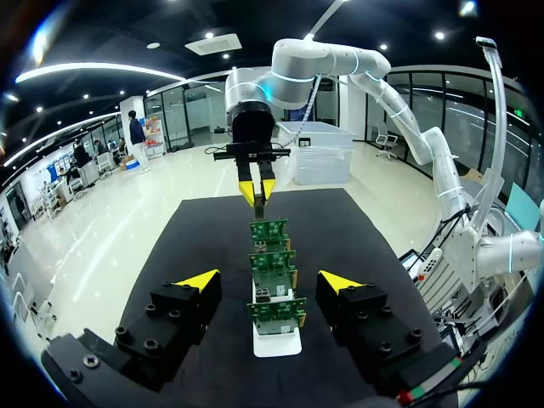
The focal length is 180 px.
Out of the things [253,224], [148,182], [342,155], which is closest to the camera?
[253,224]

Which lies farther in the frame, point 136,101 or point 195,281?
point 136,101

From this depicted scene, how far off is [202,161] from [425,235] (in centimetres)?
446.9

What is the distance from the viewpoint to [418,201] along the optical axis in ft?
6.83

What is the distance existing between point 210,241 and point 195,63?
507.0 cm

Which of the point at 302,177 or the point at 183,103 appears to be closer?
the point at 302,177

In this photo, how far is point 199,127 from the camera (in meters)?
5.00

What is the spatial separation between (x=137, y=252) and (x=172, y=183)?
1.85 meters

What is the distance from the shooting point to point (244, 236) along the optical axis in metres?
0.50

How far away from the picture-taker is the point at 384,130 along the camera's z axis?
392.2cm

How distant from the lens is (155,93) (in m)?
4.13

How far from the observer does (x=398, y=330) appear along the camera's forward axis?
4.1 centimetres

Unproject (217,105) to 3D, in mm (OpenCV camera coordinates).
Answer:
(-1774, -3186, 4799)

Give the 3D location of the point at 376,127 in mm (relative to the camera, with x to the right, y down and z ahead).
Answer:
(3163, -2416, 4423)

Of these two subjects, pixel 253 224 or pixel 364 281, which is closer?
pixel 253 224

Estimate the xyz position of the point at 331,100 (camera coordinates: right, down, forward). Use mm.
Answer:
(1792, -3307, 4662)

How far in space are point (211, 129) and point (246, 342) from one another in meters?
5.90

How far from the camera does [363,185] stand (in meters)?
2.56

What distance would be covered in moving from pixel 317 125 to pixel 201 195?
2222 mm

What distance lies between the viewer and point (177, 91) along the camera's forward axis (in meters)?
4.35

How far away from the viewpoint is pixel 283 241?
311 millimetres

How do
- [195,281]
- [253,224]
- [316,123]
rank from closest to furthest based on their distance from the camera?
[195,281]
[253,224]
[316,123]

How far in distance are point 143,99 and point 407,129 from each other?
7077 millimetres
